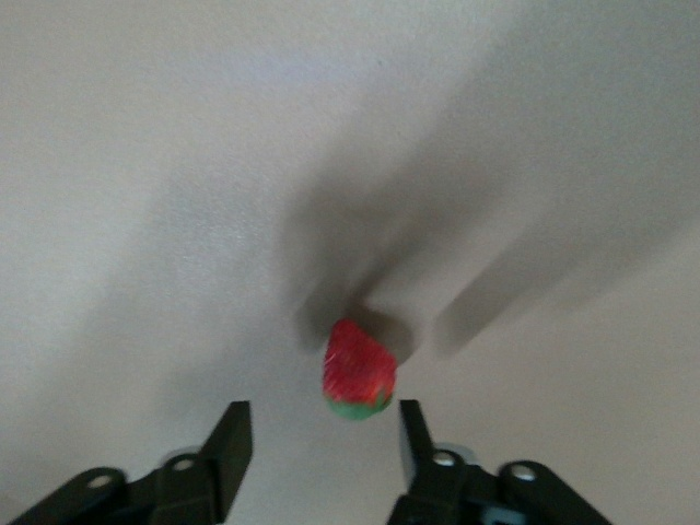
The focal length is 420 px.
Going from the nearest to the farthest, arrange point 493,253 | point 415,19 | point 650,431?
point 415,19 < point 493,253 < point 650,431

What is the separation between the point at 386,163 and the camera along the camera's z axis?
154 millimetres

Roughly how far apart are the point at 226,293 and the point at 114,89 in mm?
88

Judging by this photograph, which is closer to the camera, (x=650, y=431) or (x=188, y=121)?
(x=188, y=121)

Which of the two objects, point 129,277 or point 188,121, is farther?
point 129,277

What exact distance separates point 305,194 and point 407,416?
88 mm

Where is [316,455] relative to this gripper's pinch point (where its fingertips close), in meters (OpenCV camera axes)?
(-0.007, 0.037, 0.050)

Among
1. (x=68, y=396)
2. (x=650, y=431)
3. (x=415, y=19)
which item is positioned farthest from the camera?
(x=68, y=396)

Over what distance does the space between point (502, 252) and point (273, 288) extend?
93 millimetres

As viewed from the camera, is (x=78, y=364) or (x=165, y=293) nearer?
(x=165, y=293)

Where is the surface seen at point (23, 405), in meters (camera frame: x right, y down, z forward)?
(-0.171, 0.073, 0.218)

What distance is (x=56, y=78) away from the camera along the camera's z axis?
15.1 cm

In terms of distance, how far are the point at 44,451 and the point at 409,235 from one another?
233mm

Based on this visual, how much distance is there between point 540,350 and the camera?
17.9cm

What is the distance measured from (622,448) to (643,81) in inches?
6.31

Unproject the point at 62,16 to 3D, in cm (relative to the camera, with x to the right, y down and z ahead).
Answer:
(-9.9, -8.4, 14.3)

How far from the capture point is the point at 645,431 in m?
0.190

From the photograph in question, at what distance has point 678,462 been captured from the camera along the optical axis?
0.195 m

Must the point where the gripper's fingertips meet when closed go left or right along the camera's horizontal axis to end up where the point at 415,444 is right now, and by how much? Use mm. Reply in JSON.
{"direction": "right", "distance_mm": 29}

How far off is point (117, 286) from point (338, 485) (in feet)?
0.483

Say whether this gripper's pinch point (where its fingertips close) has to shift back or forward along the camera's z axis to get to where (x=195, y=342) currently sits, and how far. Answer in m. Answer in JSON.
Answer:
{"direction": "forward", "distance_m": 0.029}

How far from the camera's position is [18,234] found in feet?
0.584

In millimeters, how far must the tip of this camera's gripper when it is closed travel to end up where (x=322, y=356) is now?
32

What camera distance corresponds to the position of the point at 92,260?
7.09 inches

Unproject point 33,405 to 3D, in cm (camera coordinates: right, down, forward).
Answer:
(-16.6, 7.3, 21.8)

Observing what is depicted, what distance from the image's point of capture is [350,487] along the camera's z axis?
220 millimetres

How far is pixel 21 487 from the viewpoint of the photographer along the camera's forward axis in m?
0.244
